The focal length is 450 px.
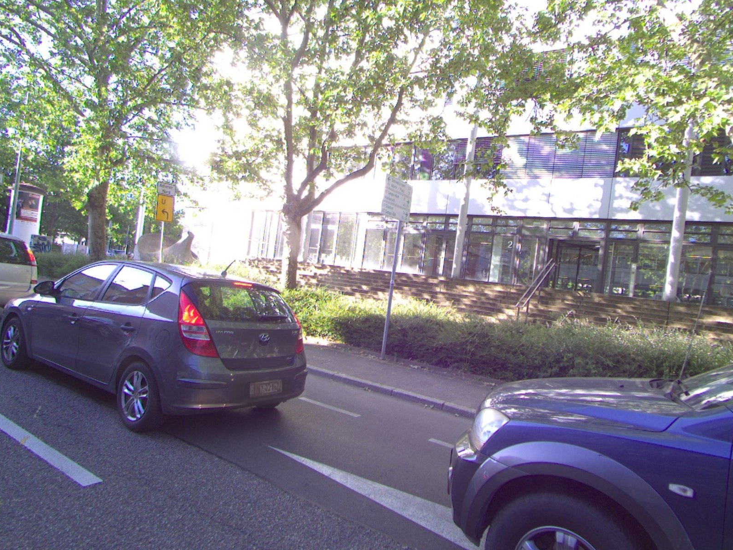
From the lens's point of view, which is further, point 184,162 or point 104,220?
point 184,162

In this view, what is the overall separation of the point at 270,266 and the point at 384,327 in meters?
14.2

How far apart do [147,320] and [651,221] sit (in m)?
19.6

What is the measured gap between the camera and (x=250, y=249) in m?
31.4

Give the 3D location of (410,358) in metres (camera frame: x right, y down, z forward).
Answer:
(0.91, 1.66, 9.23)

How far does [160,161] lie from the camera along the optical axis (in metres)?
18.9

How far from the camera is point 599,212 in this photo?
62.1 ft

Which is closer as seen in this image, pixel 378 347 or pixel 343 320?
pixel 378 347

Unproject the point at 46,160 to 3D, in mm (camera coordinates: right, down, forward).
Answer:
(-28750, -9927, 42299)

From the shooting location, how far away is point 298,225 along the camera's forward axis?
12349 millimetres

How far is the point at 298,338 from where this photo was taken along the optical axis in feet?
16.3

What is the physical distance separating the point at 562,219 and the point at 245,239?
2036 cm

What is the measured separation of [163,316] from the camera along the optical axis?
13.6ft

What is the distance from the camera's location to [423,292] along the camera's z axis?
17.3m

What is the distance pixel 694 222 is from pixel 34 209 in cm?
3188

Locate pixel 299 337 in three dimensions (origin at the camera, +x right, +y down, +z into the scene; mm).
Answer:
(-735, 664, 5035)

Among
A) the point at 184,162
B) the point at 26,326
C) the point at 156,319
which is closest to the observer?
the point at 156,319

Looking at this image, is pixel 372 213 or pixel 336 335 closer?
pixel 336 335

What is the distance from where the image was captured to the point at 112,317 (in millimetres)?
4420

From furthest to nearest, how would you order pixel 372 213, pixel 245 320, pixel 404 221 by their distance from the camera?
1. pixel 372 213
2. pixel 404 221
3. pixel 245 320

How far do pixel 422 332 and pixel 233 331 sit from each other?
583cm

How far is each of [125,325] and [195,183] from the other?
17.8 meters

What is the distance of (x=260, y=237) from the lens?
105 ft
